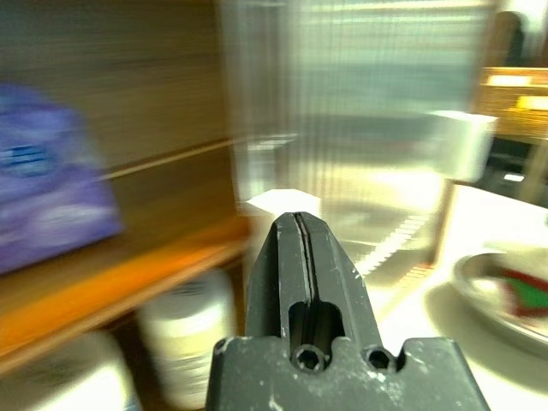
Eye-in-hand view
which one is more distant the point at x=172, y=265 or the toy at x=523, y=290 Answer: toy at x=523, y=290
What's the depth to the point at x=478, y=255? Use centimeters. Roughly is fine. Leave out the unit. Answer: 38
What depth does the camera see the point at x=293, y=308 at? Use centimeters. Roughly is fine. Leave out the unit. Answer: 7
What's the straight distance from the toy at x=523, y=290 over to the point at x=15, y=239? Use centimeters. Roughly is fine. Leave out the unit. Answer: 45
So how far is the point at x=293, y=308 from the point at x=172, y=265? Use centimeters. Roughly is fine. Leave out the unit. Answer: 14
Estimate the camera's range to the point at x=522, y=333. Use centimeters. Roughly is fine. Leave out the unit. Answer: 31
Which has the larger distance to the camera, the point at x=15, y=239 or the point at x=442, y=387? Answer: point at x=15, y=239
